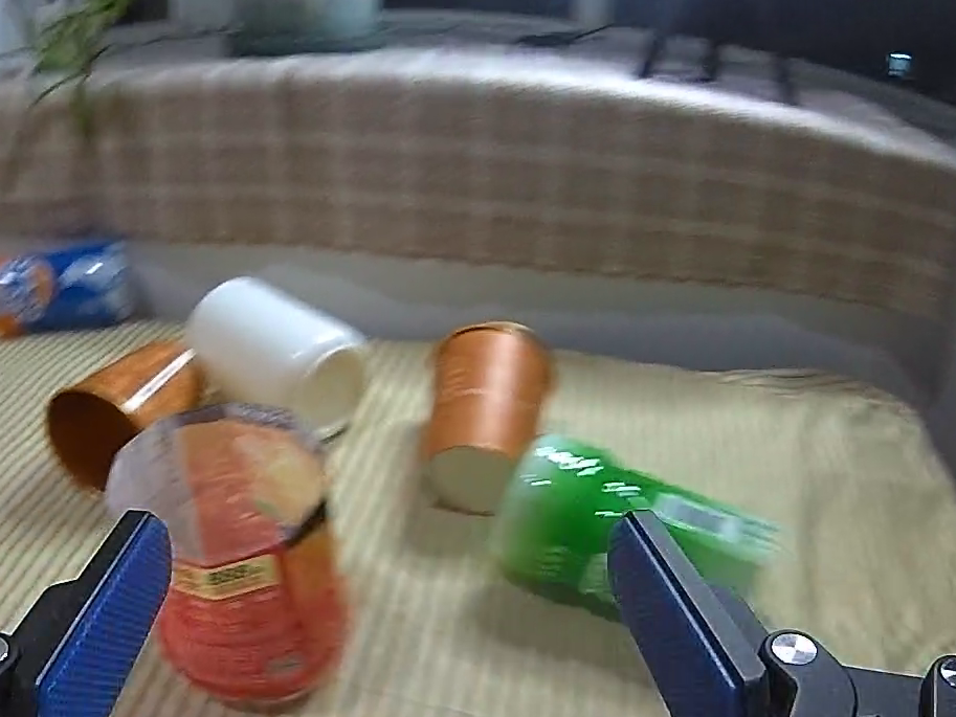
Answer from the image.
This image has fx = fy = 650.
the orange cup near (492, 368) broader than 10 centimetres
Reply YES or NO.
NO
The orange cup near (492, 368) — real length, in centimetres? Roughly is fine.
10
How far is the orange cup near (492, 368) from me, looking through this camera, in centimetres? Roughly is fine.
33
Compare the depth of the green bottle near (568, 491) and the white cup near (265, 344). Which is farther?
white cup
